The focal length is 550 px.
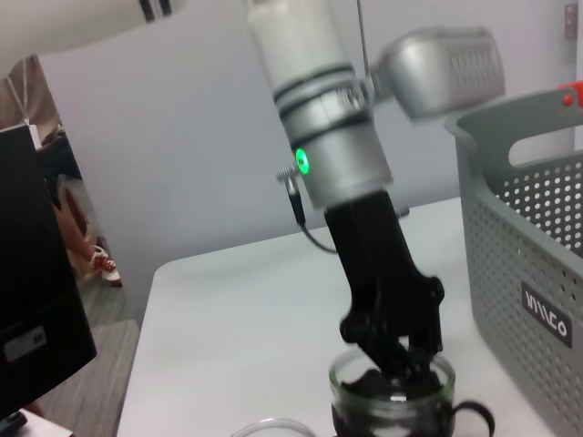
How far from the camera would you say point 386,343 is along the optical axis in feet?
1.18

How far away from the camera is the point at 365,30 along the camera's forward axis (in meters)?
0.69

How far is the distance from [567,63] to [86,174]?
2.143 ft

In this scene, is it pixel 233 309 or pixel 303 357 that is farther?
pixel 233 309

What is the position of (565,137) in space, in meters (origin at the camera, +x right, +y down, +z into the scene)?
(0.380, -0.121, 0.791)

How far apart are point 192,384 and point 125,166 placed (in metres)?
0.34

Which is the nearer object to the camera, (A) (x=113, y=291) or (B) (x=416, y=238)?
(B) (x=416, y=238)

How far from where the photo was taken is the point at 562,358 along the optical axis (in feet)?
1.12

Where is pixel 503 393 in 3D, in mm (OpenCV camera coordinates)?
(159, 133, 430)

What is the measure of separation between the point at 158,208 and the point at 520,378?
1.692 feet

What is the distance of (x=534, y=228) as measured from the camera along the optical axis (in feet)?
1.11

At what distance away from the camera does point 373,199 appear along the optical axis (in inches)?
13.95

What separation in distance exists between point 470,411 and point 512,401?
0.108ft

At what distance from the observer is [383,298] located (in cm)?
35.8

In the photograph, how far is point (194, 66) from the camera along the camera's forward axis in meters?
0.69

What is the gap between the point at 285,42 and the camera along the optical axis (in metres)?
0.34

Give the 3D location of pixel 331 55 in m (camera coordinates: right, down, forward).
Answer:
(0.021, -0.105, 0.350)

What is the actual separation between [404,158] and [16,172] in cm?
48.6

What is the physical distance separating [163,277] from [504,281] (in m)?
0.45

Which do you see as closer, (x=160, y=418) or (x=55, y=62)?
(x=160, y=418)

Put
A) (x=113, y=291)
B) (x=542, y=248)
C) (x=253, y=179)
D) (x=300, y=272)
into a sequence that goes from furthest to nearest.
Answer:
(x=113, y=291), (x=253, y=179), (x=300, y=272), (x=542, y=248)

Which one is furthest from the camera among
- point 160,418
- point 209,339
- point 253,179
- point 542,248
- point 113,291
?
point 113,291

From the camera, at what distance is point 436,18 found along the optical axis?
69.9cm
